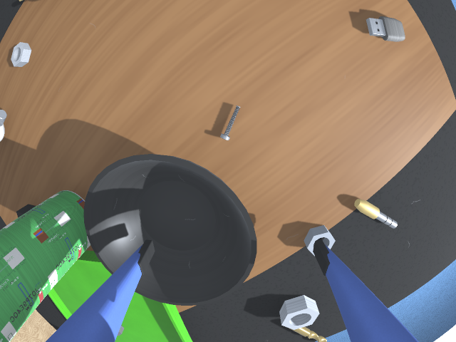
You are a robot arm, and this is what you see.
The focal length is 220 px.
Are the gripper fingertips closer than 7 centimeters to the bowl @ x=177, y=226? Yes
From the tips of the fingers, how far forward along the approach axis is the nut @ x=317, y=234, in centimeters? Around 1.1 centimeters
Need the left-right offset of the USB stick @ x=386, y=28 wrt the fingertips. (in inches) 4.0 inches to the right
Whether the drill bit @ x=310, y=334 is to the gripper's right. Yes
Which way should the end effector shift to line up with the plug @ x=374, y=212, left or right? Right
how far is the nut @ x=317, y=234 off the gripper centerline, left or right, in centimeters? 5.9 centimeters to the right
